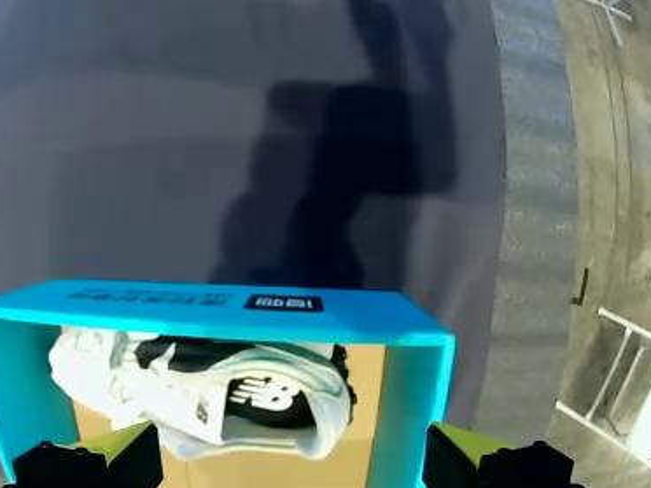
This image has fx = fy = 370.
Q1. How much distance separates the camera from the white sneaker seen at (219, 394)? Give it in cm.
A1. 23.7

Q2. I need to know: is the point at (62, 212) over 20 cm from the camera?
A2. yes

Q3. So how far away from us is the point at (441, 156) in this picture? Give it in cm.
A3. 34.8

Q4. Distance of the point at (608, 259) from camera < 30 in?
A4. no

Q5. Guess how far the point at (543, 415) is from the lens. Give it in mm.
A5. 369

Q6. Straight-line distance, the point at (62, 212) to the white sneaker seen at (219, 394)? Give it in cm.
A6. 26.6

